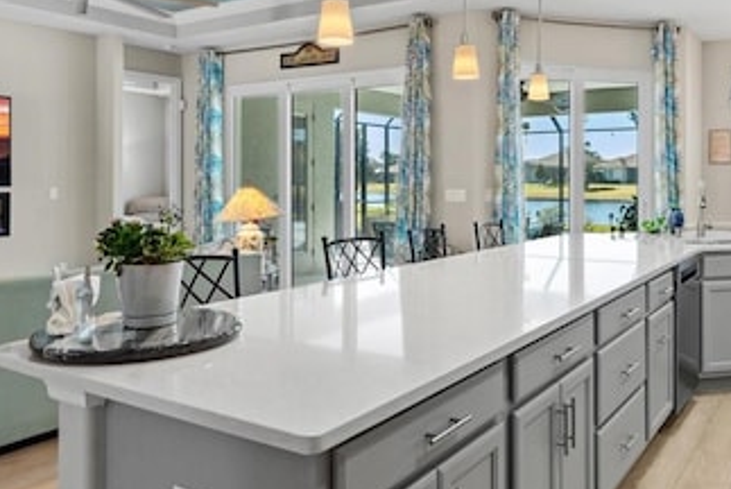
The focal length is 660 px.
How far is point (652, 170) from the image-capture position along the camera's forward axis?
19.3 ft

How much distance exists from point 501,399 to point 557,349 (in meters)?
0.38

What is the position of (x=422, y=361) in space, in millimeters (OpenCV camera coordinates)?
(140, 267, 1573)

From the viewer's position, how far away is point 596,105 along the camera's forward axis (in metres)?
5.98

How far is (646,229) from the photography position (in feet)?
14.7

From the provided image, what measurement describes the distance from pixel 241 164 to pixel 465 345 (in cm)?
653

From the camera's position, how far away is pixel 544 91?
3.70 m

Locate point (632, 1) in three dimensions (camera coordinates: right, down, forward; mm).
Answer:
(2210, -2012, 5083)

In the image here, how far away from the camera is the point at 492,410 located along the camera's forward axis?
1.72 metres

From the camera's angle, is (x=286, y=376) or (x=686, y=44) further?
(x=686, y=44)

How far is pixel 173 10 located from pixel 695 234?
551 centimetres

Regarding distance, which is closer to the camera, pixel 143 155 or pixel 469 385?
pixel 469 385

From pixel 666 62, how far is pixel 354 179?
128 inches

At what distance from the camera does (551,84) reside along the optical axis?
19.5 ft

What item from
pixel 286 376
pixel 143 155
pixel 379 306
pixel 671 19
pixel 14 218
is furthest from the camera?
pixel 143 155

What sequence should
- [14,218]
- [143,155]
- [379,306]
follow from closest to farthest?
[379,306] < [14,218] < [143,155]

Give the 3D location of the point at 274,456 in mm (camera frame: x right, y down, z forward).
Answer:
(-155, 378, 1275)

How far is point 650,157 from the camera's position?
5918mm

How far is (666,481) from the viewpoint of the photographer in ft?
9.41

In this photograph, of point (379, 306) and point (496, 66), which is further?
point (496, 66)

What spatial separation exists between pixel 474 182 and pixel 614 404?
11.2 feet

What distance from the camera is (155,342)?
1694 mm

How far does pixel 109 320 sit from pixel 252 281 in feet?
8.71
